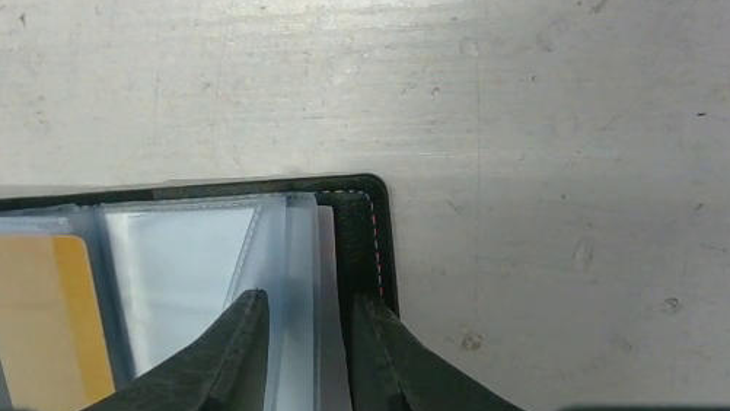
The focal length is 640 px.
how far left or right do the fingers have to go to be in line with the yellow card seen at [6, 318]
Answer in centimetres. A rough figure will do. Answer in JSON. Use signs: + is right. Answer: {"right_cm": -8}
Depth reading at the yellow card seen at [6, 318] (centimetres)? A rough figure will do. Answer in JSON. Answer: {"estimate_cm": 17}
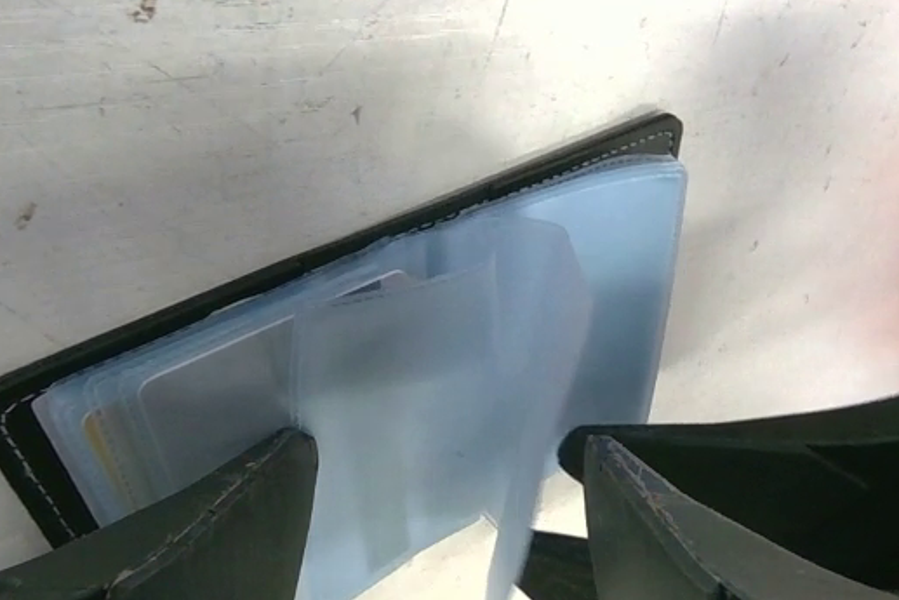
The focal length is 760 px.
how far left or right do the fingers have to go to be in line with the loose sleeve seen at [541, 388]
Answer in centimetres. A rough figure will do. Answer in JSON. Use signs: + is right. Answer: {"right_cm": 2}
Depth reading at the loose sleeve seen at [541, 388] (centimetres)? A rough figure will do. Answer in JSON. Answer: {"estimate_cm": 19}
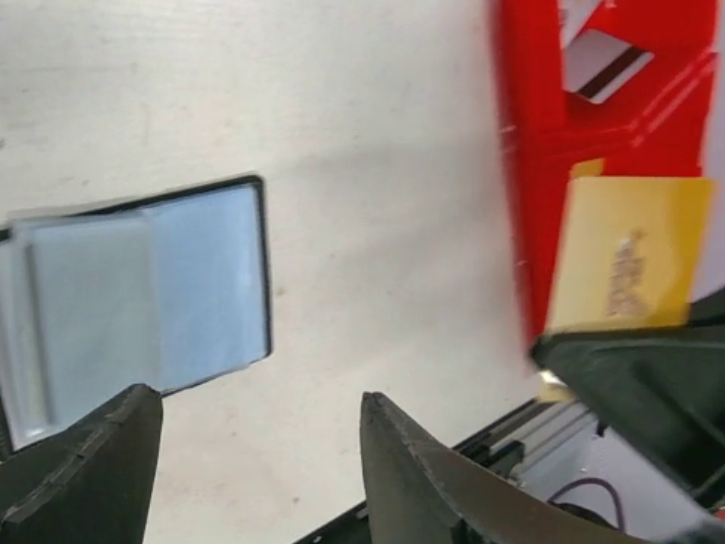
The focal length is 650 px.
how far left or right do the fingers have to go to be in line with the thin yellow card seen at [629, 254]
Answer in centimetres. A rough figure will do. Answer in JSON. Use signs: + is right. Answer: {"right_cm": 13}
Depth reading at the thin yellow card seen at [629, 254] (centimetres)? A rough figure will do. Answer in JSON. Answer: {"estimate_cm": 23}
